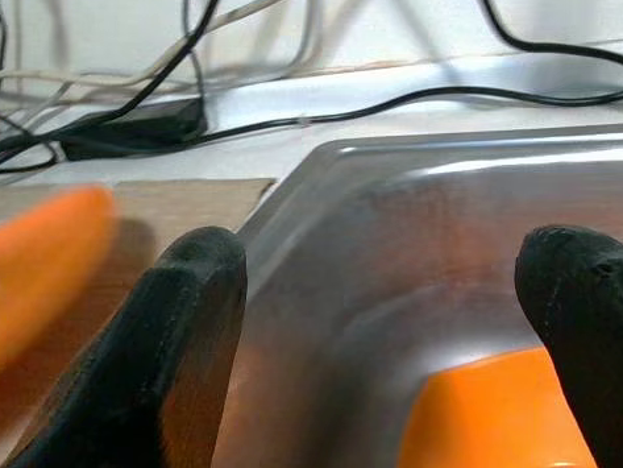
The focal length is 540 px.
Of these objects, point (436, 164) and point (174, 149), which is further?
point (174, 149)

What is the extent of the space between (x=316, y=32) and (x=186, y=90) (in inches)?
5.39

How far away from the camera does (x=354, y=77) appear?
0.45 m

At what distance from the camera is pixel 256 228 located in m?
0.32

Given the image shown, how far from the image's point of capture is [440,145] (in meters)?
0.36

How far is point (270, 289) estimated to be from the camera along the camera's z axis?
0.927ft

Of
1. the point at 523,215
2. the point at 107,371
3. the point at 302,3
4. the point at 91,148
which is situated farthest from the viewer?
the point at 91,148

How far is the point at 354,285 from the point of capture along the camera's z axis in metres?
0.34

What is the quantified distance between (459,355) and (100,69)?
441 mm

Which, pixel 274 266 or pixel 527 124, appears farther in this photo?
pixel 527 124

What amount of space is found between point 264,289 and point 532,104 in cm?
25.2

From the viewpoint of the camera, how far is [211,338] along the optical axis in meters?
0.08

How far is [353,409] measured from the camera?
338 mm

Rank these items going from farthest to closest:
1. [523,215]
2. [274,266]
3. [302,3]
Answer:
[302,3], [523,215], [274,266]

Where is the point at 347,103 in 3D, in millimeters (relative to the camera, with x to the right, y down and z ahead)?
(31, -114, 454)

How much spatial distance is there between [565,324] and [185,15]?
0.46 meters

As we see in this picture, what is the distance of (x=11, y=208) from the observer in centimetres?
44.0

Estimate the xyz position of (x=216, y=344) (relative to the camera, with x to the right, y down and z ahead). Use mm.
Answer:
(-14, 16, 80)

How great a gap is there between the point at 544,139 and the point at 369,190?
0.396 ft

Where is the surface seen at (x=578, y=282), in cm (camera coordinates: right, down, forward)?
(4.1, 0.7, 7.8)

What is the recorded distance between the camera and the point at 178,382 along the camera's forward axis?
6.4 cm

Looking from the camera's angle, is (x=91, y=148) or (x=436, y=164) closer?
(x=436, y=164)

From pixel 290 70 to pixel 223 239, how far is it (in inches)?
16.16
